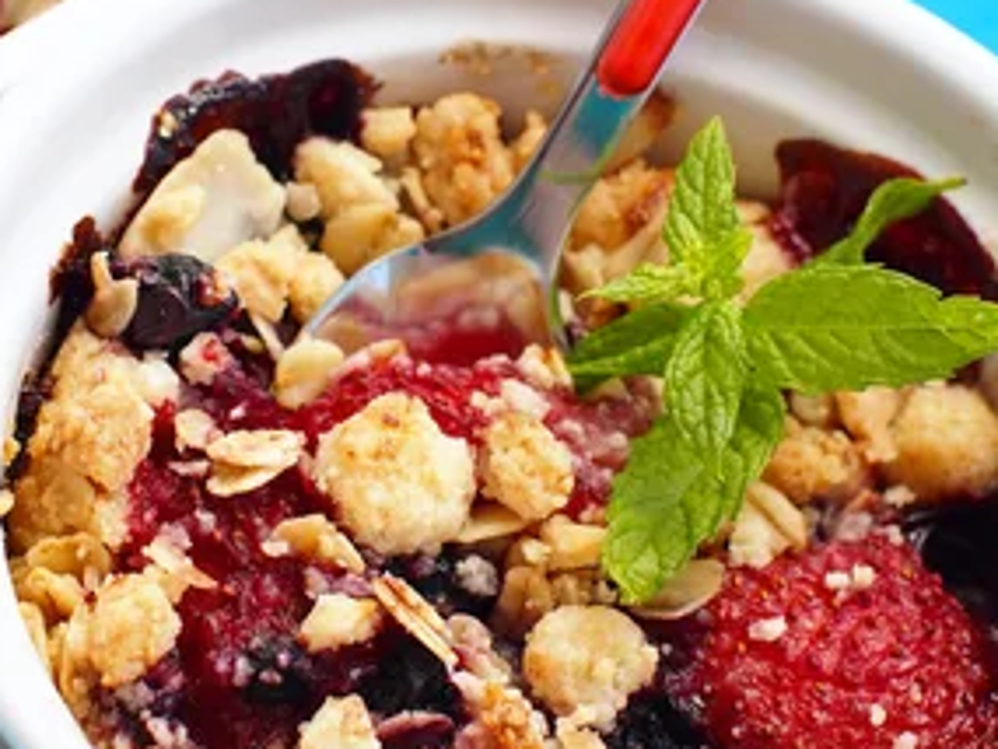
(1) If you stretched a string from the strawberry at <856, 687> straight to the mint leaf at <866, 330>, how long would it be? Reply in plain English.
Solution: The distance of the strawberry at <856, 687> from the mint leaf at <866, 330> is about 0.026 m.
